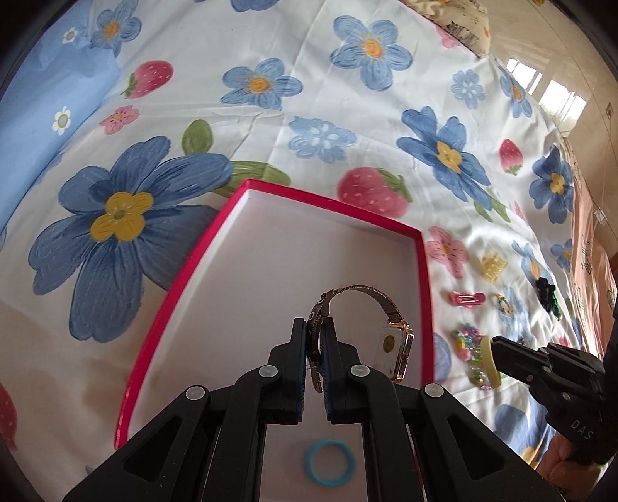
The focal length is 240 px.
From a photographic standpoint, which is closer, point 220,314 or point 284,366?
point 284,366

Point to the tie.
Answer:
(491,363)

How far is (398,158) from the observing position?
37.6cm

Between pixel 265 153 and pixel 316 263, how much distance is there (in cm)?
18.9

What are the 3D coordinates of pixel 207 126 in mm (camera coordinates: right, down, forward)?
(-159, -208, 291)

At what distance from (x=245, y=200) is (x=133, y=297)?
159 millimetres

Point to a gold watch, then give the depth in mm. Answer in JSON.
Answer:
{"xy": [397, 347], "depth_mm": 118}

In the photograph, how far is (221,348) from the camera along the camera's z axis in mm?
167

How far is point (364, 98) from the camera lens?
0.385 m

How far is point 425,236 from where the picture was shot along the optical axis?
0.967 feet

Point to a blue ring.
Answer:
[328, 461]

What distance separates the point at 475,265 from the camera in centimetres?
29.1

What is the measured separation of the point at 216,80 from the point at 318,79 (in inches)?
7.49

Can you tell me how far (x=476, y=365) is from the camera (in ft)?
0.644

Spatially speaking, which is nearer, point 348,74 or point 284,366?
point 284,366

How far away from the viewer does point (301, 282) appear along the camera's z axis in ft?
0.714

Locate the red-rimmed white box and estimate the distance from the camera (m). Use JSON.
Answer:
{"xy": [309, 257], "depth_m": 0.235}

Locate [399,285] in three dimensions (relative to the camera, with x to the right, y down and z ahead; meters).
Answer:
(0.090, 0.022, 0.238)

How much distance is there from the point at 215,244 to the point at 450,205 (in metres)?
0.357

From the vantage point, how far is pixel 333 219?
0.268m

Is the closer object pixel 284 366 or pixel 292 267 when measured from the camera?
pixel 284 366
